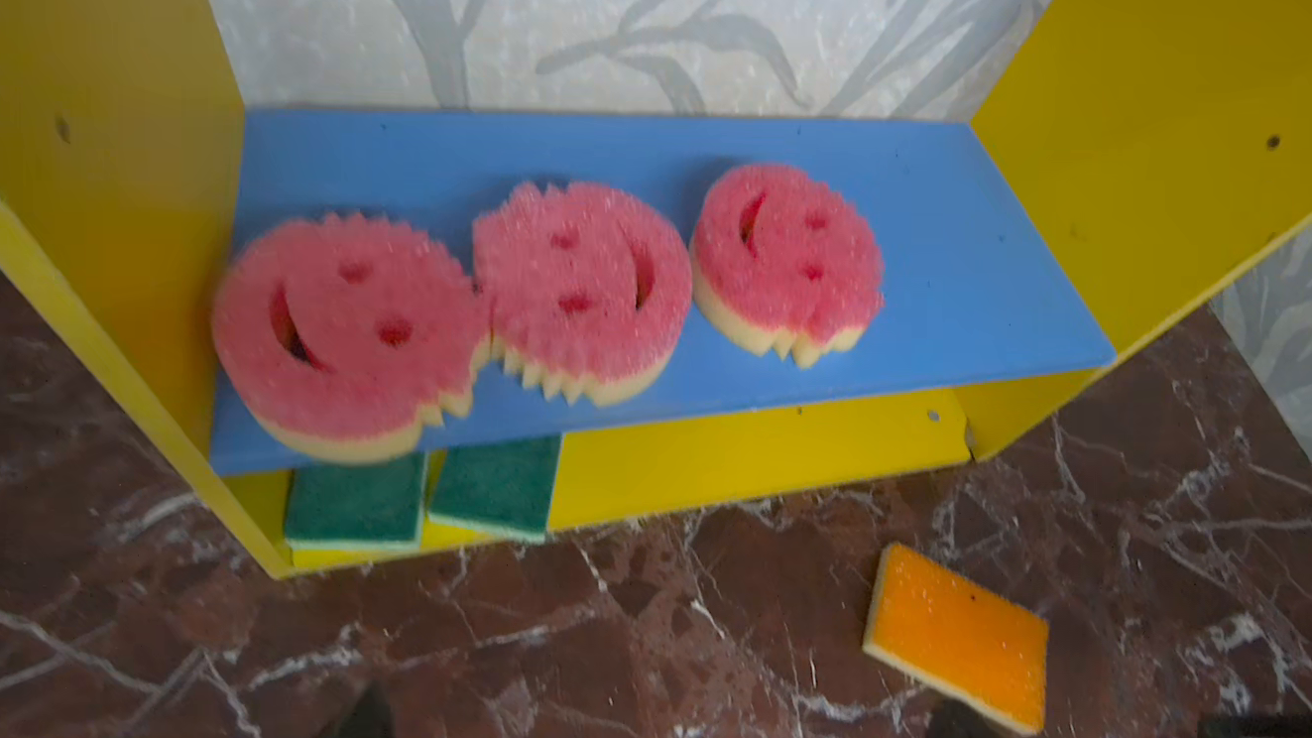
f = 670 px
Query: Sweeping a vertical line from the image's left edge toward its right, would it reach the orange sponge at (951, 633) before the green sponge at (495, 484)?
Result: no
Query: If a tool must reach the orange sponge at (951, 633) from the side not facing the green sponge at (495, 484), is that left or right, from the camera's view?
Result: right
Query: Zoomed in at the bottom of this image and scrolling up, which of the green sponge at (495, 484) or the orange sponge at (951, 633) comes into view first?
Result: the orange sponge
